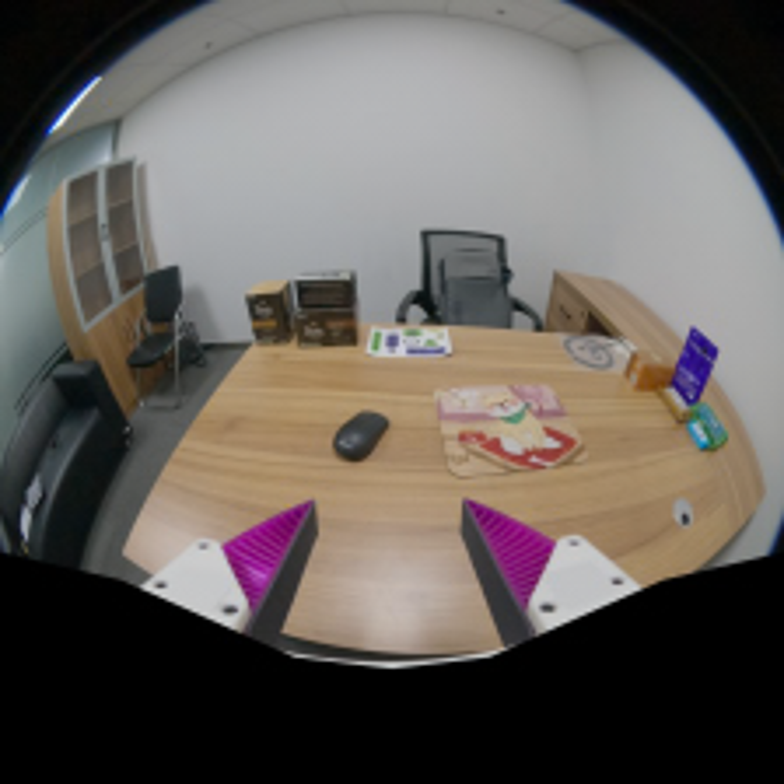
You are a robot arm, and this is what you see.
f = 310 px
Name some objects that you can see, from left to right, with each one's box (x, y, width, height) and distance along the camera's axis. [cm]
1. black office chair: [126, 266, 60, 144]; 184.8 cm
2. brown cardboard box: [245, 280, 49, 63]; 67.4 cm
3. brown cardboard box: [294, 301, 66, 45]; 69.7 cm
4. black computer mouse: [332, 410, 56, 52]; 47.3 cm
5. black office chair: [396, 231, 146, 101]; 126.3 cm
6. cartoon mouse pad: [434, 385, 150, 91]; 50.6 cm
7. wooden cabinet: [546, 273, 74, 63]; 120.7 cm

